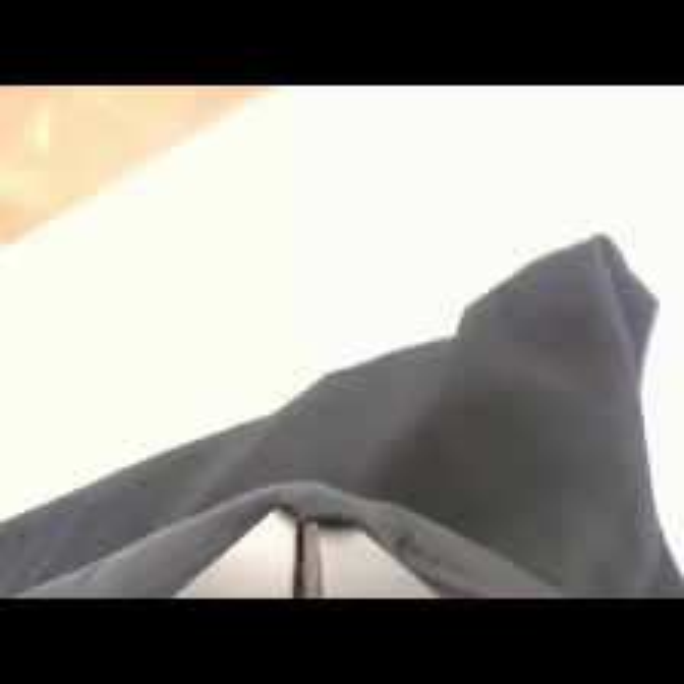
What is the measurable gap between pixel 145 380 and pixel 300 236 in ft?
0.507

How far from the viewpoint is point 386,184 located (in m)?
0.372

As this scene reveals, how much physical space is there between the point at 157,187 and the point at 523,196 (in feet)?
0.910

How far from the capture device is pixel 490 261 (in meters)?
0.327

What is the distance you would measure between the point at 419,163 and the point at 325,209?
6.2cm

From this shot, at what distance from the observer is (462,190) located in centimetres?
34.2

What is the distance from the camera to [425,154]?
359 mm

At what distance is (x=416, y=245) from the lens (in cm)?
35.5

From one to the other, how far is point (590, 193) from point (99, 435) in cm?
35.9

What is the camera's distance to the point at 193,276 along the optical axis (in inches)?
18.25

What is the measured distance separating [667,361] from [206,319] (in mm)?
270

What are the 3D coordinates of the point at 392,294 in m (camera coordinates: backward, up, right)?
(-0.360, 0.044, 0.049)

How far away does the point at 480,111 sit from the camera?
0.342 m

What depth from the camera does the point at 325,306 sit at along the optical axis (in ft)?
1.271

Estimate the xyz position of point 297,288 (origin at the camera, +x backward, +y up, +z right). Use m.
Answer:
(-0.402, 0.053, 0.000)

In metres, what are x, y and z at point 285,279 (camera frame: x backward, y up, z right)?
(-0.410, 0.059, -0.007)

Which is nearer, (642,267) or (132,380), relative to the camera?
(642,267)

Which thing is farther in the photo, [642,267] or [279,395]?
[279,395]

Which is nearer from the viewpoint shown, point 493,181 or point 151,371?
point 493,181

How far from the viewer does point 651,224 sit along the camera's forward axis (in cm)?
28.5

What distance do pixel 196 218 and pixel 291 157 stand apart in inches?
3.32
